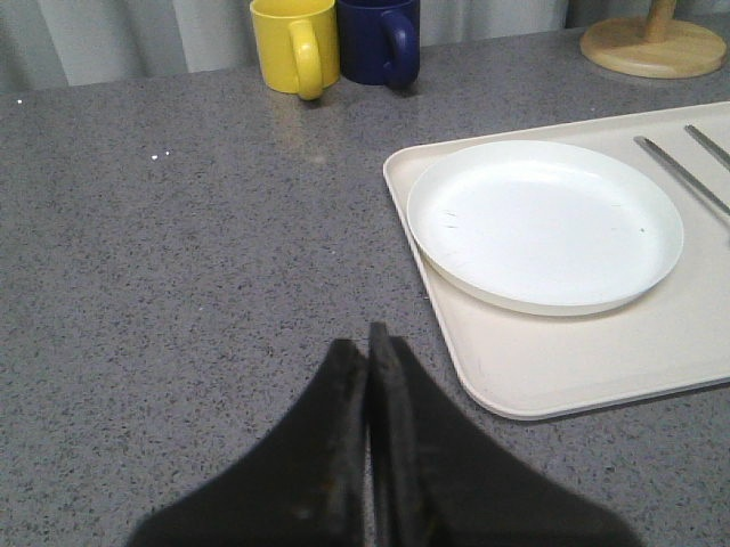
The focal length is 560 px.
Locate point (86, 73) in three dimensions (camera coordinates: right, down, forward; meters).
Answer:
(-0.319, -0.200, 0.644)

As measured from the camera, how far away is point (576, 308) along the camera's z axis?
33.5cm

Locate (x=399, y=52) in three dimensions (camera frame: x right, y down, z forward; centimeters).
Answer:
(3.3, -18.9, 54.4)

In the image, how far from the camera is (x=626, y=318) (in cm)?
34.0

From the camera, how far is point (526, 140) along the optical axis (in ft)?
1.530

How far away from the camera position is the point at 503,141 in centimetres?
46.8

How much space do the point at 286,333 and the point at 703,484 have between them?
0.756ft

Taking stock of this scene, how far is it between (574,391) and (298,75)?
0.386 m

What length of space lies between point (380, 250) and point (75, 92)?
0.434 m

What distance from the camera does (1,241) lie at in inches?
16.92

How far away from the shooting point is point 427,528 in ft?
0.209

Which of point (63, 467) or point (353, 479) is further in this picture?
point (63, 467)

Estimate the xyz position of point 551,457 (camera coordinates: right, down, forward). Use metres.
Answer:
(0.092, 0.103, 0.278)

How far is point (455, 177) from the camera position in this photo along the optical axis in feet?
1.479

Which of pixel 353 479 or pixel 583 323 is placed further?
pixel 583 323

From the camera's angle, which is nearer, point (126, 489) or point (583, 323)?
point (126, 489)

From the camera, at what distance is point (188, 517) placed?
0.060 metres

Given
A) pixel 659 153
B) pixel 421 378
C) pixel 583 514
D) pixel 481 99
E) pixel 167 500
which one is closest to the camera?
pixel 583 514

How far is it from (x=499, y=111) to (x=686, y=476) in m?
0.369

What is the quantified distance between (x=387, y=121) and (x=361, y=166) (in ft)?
0.274

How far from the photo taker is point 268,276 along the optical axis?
38.5cm

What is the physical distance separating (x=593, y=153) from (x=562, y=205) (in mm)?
60

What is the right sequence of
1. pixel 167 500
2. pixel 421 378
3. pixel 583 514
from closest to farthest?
pixel 583 514 → pixel 421 378 → pixel 167 500
